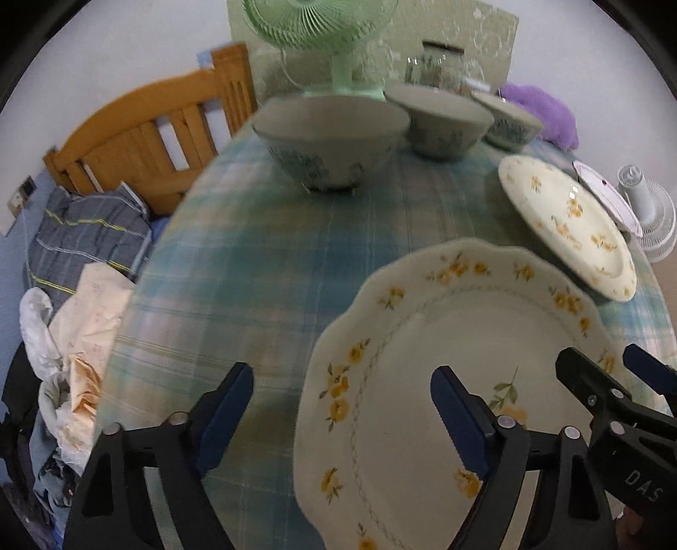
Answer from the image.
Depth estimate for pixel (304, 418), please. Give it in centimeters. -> Roughly 9.8 cm.
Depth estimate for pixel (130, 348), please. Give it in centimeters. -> Roughly 14.4 cm.
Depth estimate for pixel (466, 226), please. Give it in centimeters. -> Roughly 20.1 cm.
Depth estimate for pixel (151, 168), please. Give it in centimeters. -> Roughly 56.2 cm.
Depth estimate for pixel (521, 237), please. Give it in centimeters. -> Roughly 19.8 cm.
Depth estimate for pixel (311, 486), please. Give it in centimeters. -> Roughly 8.4 cm.
